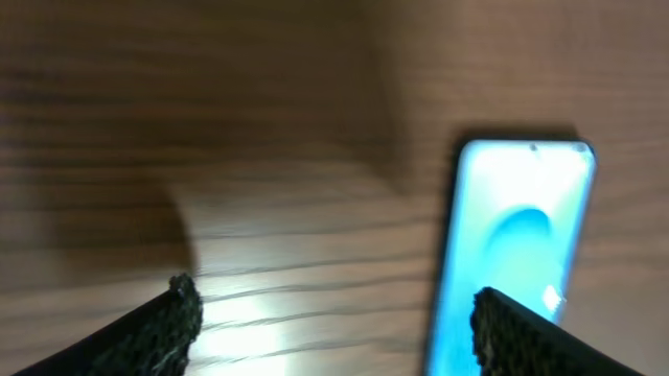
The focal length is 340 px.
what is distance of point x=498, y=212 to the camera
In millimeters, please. 135 mm
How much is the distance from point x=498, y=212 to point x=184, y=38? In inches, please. 4.9 in
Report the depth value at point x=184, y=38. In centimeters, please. 8.8 cm
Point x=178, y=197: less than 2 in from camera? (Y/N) N
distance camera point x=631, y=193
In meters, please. 0.182 m
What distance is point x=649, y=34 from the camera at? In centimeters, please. 15.6 cm
